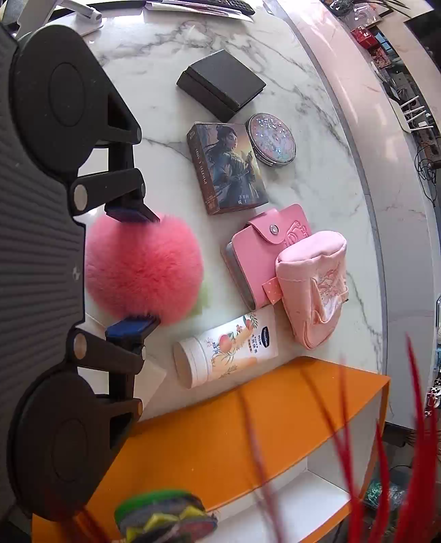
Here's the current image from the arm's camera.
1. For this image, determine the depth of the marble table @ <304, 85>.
0.324 meters
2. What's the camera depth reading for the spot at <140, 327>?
0.111 meters
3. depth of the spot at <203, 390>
0.234 meters
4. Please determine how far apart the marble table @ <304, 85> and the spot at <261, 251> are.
0.329 meters
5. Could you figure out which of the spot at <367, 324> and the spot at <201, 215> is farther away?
the spot at <367, 324>
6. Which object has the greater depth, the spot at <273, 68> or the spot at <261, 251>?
the spot at <273, 68>
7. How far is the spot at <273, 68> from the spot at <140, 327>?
0.412 meters
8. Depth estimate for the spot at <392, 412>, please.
1.030 meters
